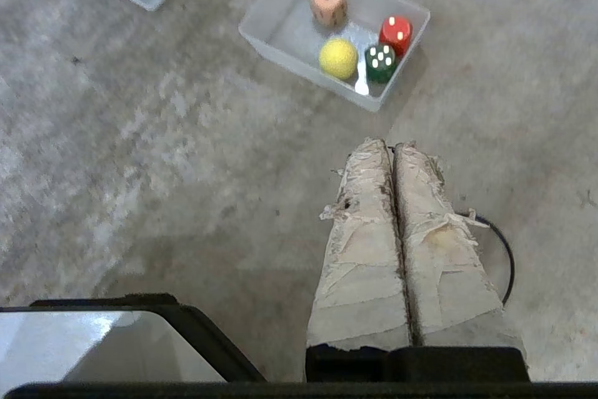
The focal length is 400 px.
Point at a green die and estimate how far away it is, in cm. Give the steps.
Pixel: (380, 53)
Endpoints: (379, 43), (383, 83)
Size in the image = √((383 - 379)² + (83 - 43)²) = 40 px
Physical size ≈ 6.3 cm
Depth = focal length × physical size / size in the image = 400 × 6.3 / 40 = 63.0 cm
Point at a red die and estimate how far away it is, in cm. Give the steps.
Pixel: (396, 26)
Endpoints: (381, 27), (410, 41)
Size in the image = √((410 - 381)² + (41 - 27)²) = 32 px
Physical size ≈ 5.4 cm
Depth = focal length × physical size / size in the image = 400 × 5.4 / 32 = 67.5 cm
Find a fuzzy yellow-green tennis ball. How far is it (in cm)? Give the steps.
Pixel: (338, 51)
Endpoints: (321, 48), (356, 66)
Size in the image = √((356 - 321)² + (66 - 48)²) = 39 px
Physical size ≈ 6.4 cm
Depth = focal length × physical size / size in the image = 400 × 6.4 / 39 = 65.6 cm
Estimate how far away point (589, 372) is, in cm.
58.0
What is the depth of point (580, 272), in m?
0.611
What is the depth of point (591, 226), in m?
0.626
